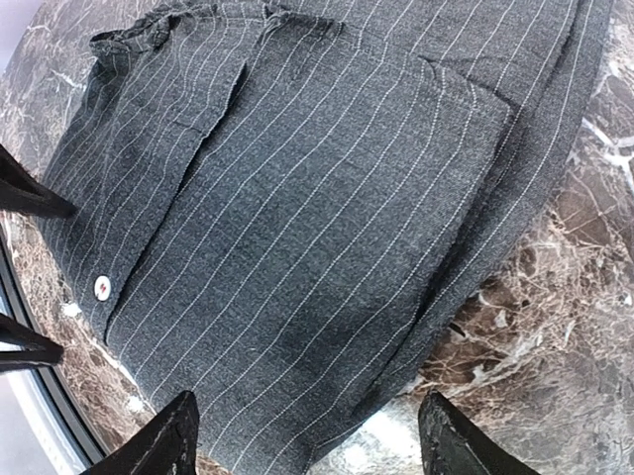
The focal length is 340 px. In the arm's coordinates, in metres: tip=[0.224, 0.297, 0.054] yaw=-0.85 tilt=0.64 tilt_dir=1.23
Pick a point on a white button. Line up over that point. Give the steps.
White button: pixel (102, 284)
Spot straight below the gripper: (333, 383)
Gap right in the image ≈ -0.108 m
Gap up in the image ≈ 0.034 m
Image right, in the arm's axes = (cos(yaw), sin(yaw)) = (cos(-0.85), sin(-0.85)) = (0.660, -0.751)
Image up, in the arm's axes = (-sin(yaw), cos(yaw)) = (0.751, 0.660)
Move = gap right × image right + gap up × image up = -0.108 × (0.660, -0.751) + 0.034 × (0.751, 0.660) = (-0.046, 0.104) m
Goal = tip + move = (0.224, 0.297) + (-0.046, 0.104) = (0.178, 0.401) m
Length of the move = √((-0.046)² + 0.104²) = 0.114 m
Lined up to begin with (within 0.02 m)? 0.114 ≥ 0.02, so no
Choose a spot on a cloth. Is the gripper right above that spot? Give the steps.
Cloth: pixel (298, 177)
Spot straight below the gripper: (333, 383)
Gap right in the image ≈ -0.013 m
Gap up in the image ≈ 0.078 m
Image right, in the arm's axes = (cos(yaw), sin(yaw)) = (cos(-0.85), sin(-0.85)) = (0.660, -0.751)
Image up, in the arm's axes = (-sin(yaw), cos(yaw)) = (0.751, 0.660)
Move = gap right × image right + gap up × image up = -0.013 × (0.660, -0.751) + 0.078 × (0.751, 0.660) = (0.050, 0.061) m
Goal = tip + move = (0.224, 0.297) + (0.050, 0.061) = (0.274, 0.358) m
Length of the move = √(0.050² + 0.061²) = 0.079 m
Lined up (within 0.02 m)? 0.079 ≥ 0.02, so no
